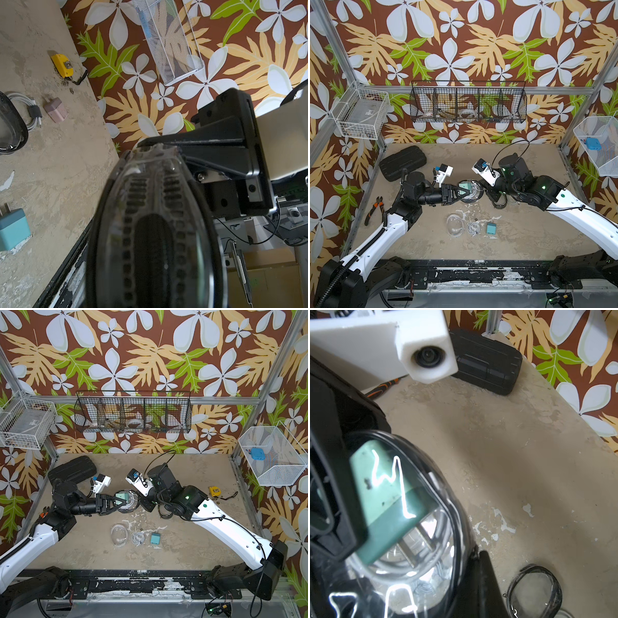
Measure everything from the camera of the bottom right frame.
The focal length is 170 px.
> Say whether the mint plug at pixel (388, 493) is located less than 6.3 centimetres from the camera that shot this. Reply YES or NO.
NO.
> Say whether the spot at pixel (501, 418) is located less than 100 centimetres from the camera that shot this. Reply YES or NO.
YES.
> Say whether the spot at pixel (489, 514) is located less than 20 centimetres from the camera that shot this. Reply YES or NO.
NO.
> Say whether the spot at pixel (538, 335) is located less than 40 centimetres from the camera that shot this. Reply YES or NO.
NO.
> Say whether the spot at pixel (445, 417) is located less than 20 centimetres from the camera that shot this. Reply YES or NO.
NO.
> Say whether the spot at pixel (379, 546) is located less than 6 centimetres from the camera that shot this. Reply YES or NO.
NO.
